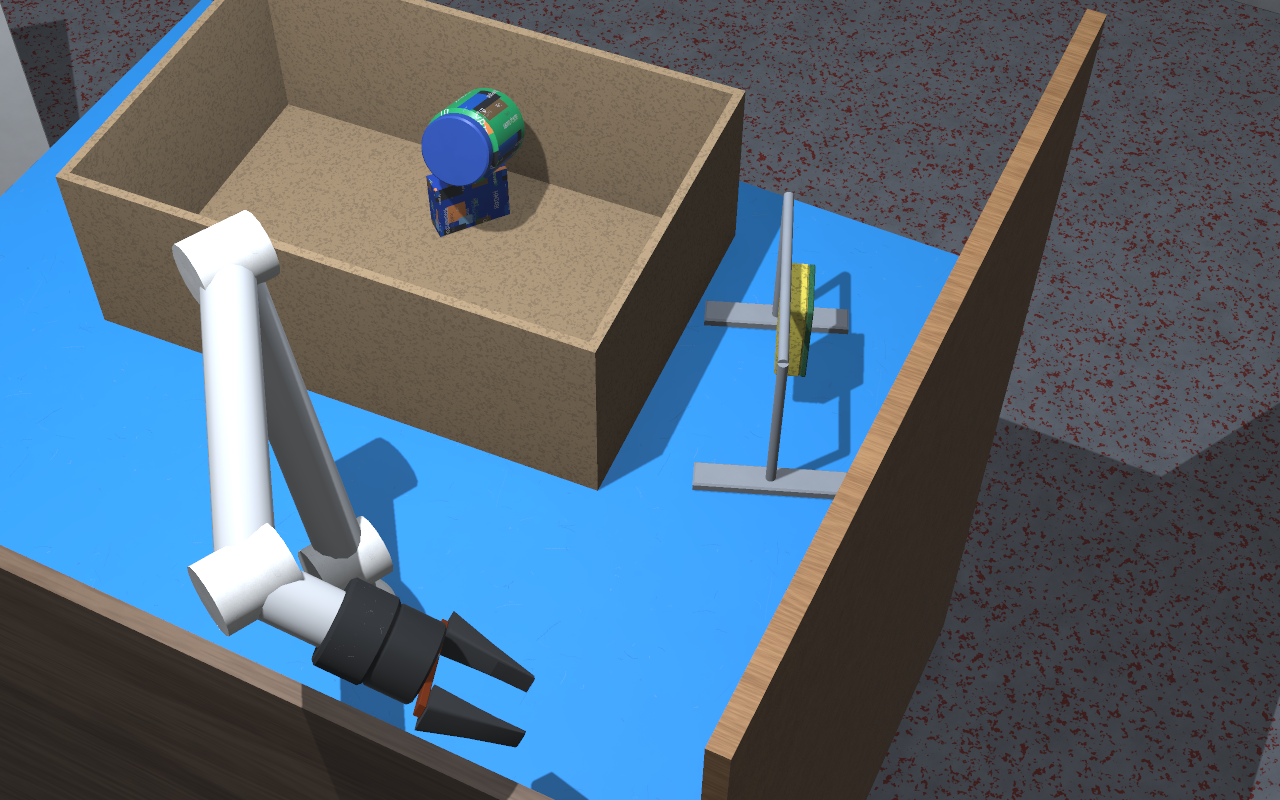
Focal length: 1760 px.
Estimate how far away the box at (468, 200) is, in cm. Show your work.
Real size ≈ 9.5 cm
Endpoints: (430, 206), (508, 195)
Size in the image = sqrt((508 - 430)^2 + (206 - 195)^2) = 79 px
Distance = focal length * real size / size in the image = 1760 * 9.5 / 79 = 211.6 cm
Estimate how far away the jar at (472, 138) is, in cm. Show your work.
Real size ≈ 12.2 cm
Endpoints: (429, 169), (516, 107)
Size in the image = sqrt((516 - 429)^2 + (169 - 107)^2) = 107 px
Distance = focal length * real size / size in the image = 1760 * 12.2 / 107 = 200.7 cm
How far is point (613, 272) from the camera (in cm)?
201.5
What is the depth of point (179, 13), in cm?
348.6
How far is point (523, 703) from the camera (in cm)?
166.8
